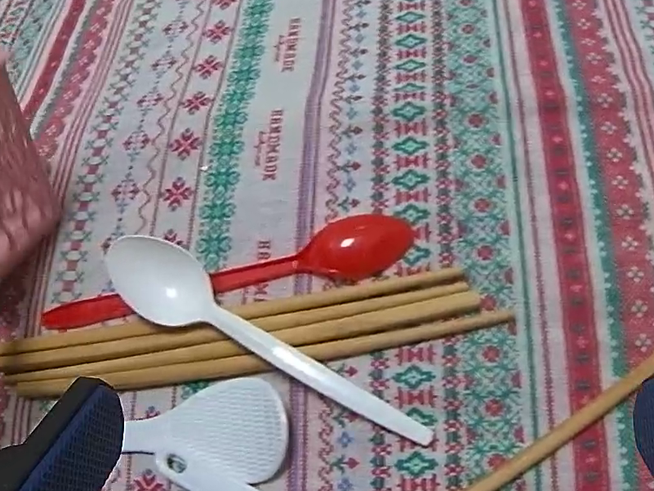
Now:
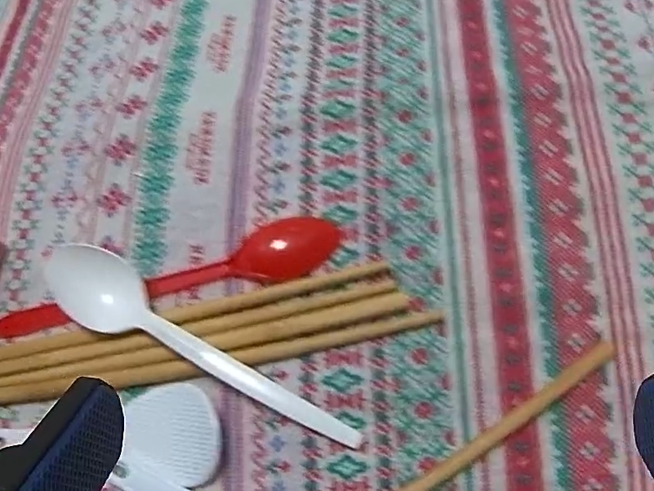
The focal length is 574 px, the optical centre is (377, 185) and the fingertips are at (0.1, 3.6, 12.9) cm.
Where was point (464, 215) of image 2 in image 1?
[535, 217]
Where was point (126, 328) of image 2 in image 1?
[190, 321]
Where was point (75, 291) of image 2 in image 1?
[136, 283]
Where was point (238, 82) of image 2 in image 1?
[306, 82]
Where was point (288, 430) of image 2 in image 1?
[357, 426]
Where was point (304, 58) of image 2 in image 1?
[373, 61]
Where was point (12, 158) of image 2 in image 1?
[69, 149]
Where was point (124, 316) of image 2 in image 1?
[189, 309]
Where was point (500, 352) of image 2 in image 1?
[570, 352]
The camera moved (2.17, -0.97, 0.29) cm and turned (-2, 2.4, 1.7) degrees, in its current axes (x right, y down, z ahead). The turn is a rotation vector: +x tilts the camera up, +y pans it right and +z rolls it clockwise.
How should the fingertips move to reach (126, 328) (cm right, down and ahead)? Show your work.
Match in image 1: (190, 321)
Lens distortion: too large to triangulate
Depth by eye ~ 23.0 cm
Right of the camera ~ -11.0 cm
Down from the camera ~ 6.3 cm
Offset = (right, down, depth) - fingertips = (-11.0, 6.3, 23.0) - (0.1, 3.6, 12.9) = (-11.1, 2.7, 10.1) cm
Between the fingers? no
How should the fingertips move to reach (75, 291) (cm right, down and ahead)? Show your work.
Match in image 1: (136, 283)
Lens distortion: too large to triangulate
Depth by eye ~ 23.2 cm
Right of the camera ~ -13.7 cm
Down from the camera ~ 4.8 cm
Offset = (right, down, depth) - fingertips = (-13.7, 4.8, 23.2) - (0.1, 3.6, 12.9) = (-13.8, 1.2, 10.3) cm
Between the fingers? no
